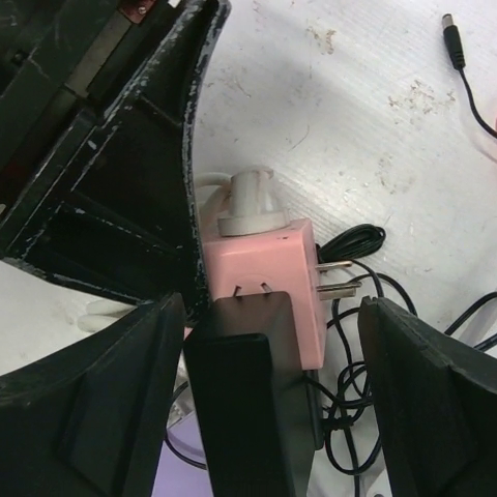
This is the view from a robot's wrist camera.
- In the camera view, is neither 'the gripper is left of the black plug @ column 450, row 30' nor 'the black plug @ column 450, row 30 is right of the gripper' false?
- yes
- Want the black plug @ column 450, row 30 farther from the image centre? Push it from which side, right or left?
- left
